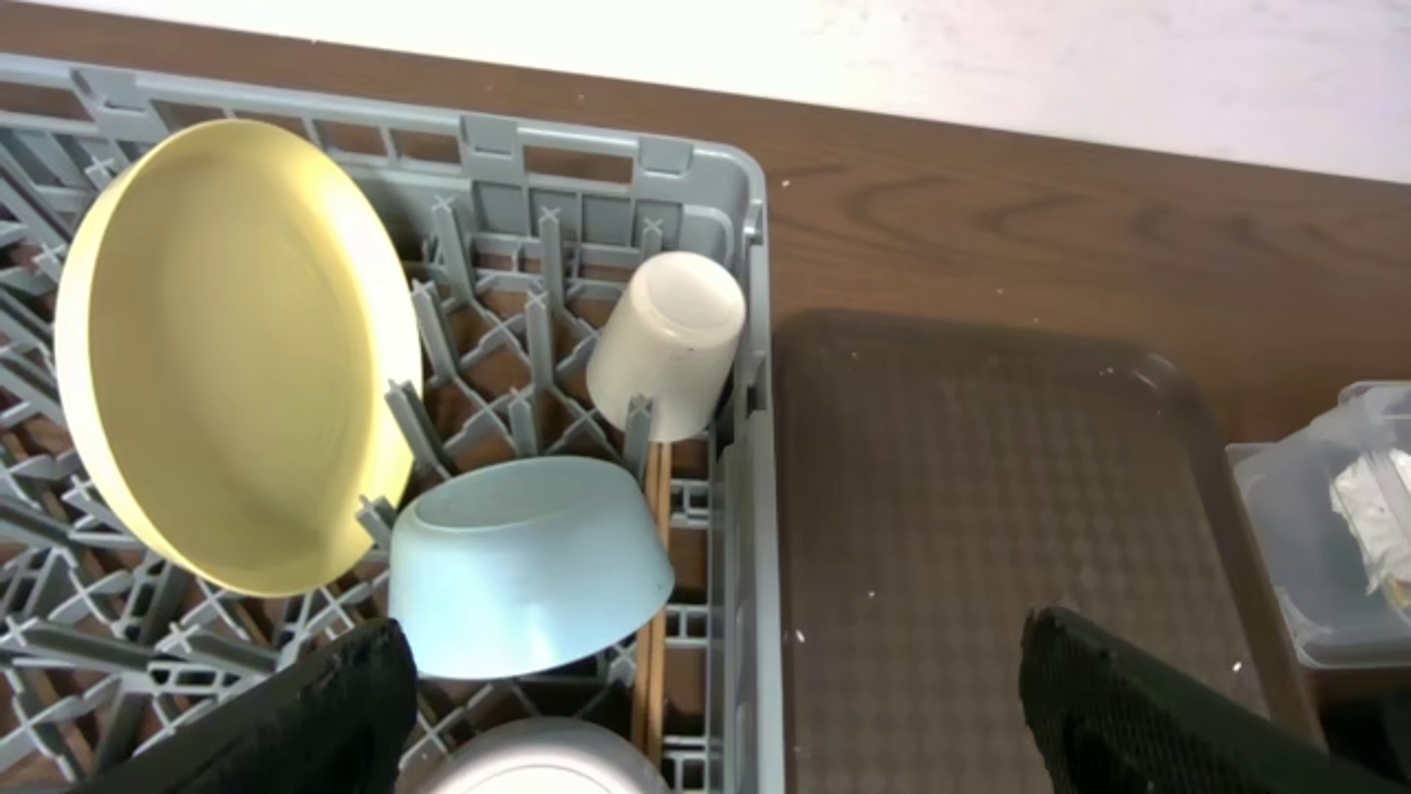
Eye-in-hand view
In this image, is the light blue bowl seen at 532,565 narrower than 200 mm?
yes
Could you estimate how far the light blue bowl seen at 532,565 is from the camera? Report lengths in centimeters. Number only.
25.2
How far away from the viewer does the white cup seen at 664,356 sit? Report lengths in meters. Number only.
0.335
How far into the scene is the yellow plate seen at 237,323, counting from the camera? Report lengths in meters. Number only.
0.283
